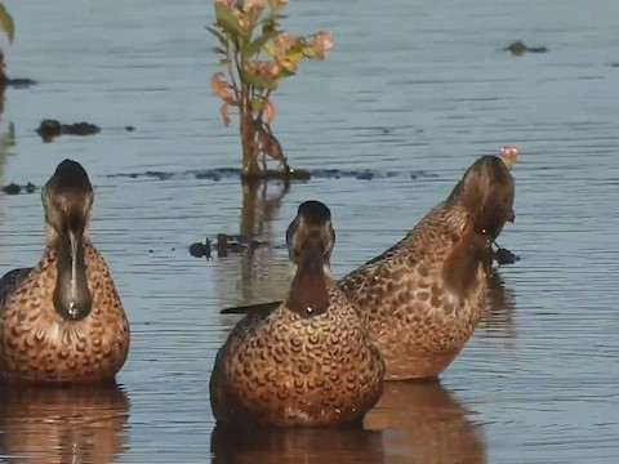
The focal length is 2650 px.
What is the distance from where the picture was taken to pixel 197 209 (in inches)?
589

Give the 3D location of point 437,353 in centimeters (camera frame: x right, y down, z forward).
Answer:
(52, 49, 1068)

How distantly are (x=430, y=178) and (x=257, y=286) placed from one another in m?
3.21

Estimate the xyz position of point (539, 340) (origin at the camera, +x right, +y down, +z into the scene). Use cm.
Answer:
(97, 46, 1116)

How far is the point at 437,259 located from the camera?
1082 centimetres

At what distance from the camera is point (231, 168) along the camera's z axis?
53.4ft

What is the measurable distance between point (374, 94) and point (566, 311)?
25.0 ft

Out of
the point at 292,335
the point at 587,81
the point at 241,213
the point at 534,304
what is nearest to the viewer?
the point at 292,335

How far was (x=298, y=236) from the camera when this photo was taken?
31.5 ft

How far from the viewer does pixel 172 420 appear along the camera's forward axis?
32.5ft

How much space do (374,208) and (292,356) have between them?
519cm

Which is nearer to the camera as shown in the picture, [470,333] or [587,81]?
[470,333]

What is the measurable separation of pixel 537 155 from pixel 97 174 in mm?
2704

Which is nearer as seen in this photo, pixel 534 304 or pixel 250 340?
pixel 250 340

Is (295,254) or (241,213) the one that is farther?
(241,213)

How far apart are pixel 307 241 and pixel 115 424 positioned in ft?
3.43

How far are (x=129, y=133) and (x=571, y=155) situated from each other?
3.20 meters

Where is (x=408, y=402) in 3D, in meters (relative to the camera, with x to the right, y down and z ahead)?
(0.39, 0.67, 10.42)

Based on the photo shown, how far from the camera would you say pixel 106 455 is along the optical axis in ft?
30.6

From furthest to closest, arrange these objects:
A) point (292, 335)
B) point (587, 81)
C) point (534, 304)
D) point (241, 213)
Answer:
point (587, 81) → point (241, 213) → point (534, 304) → point (292, 335)

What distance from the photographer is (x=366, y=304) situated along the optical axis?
10811mm

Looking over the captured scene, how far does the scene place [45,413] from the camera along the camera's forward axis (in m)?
10.2

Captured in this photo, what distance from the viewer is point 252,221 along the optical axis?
1464 centimetres
